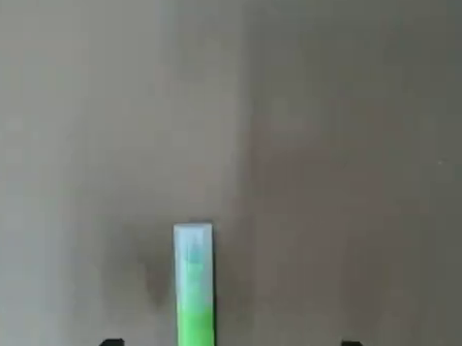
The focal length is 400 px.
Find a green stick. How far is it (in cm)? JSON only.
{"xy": [193, 239], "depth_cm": 16.2}
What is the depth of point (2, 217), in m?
0.164
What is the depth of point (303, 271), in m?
0.169
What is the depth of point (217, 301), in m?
0.171
